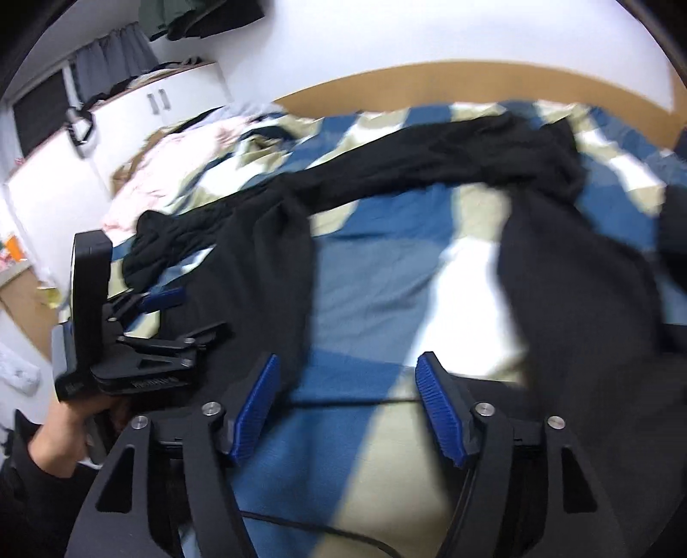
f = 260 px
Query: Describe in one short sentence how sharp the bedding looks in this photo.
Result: The bedding looks soft and somewhat blurry.
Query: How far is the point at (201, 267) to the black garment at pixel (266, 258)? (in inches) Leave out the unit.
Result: 4.6
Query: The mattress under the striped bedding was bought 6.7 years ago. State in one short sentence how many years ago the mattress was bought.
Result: The mattress was bought 6.7 years ago.
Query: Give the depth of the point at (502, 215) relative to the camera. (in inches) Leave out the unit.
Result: 10.6
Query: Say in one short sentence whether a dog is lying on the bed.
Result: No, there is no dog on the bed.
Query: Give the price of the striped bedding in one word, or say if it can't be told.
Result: Unknown
